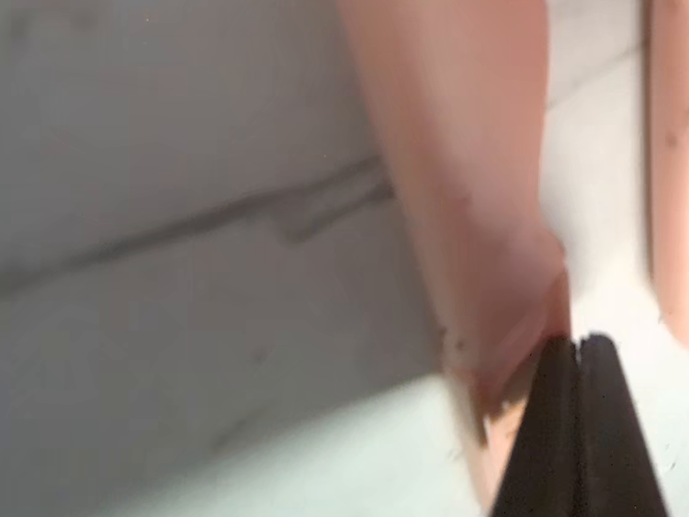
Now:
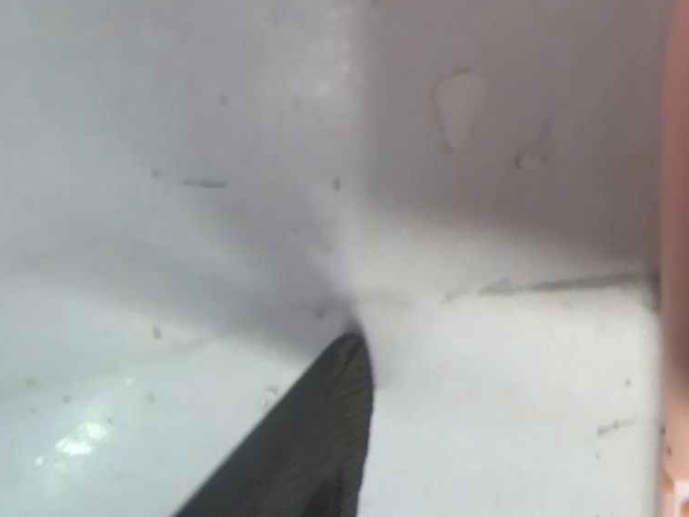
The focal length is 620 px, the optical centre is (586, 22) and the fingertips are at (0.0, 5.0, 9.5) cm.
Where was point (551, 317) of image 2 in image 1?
[126, 302]
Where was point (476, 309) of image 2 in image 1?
out of view
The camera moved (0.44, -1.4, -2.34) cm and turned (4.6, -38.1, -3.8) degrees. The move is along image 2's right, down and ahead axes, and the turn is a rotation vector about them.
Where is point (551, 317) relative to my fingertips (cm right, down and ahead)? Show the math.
Same point in image 1: (126, 302)
Lens distortion: small, but non-square pixels can throw off triangulation
Depth ≈ 9.3 cm
Right of the camera ≈ -0.5 cm
Down from the camera ≈ 4.1 cm
Offset = (right, down, depth) - fingertips = (-0.5, 4.1, 9.3) - (0.0, 5.0, 9.5) = (-0.5, -0.9, -0.2) cm
Between the fingers? yes
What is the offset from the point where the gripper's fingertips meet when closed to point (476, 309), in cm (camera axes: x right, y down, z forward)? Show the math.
Same point in image 1: out of view, so can't triangulate
Depth ≈ 9.2 cm
Right of the camera ≈ -1.6 cm
Down from the camera ≈ 4.0 cm
Offset = (right, down, depth) - fingertips = (-1.6, 4.0, 9.2) - (0.0, 5.0, 9.5) = (-1.6, -1.0, -0.3) cm
Between the fingers? maybe
